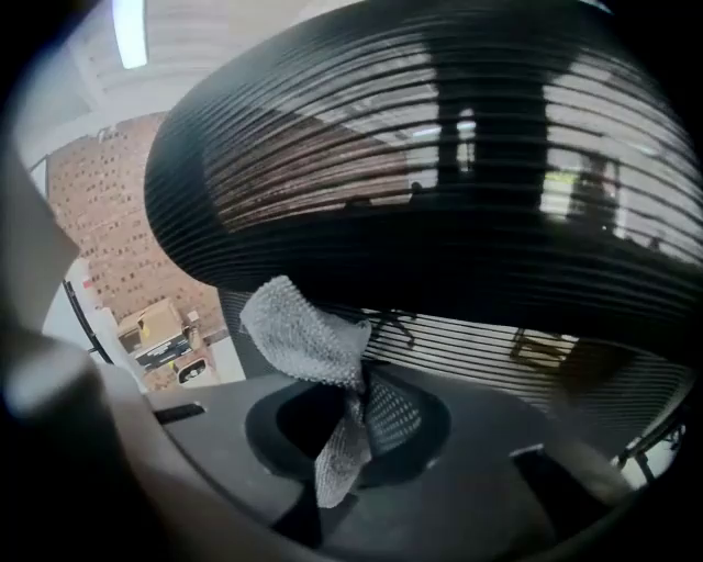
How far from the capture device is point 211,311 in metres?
1.353
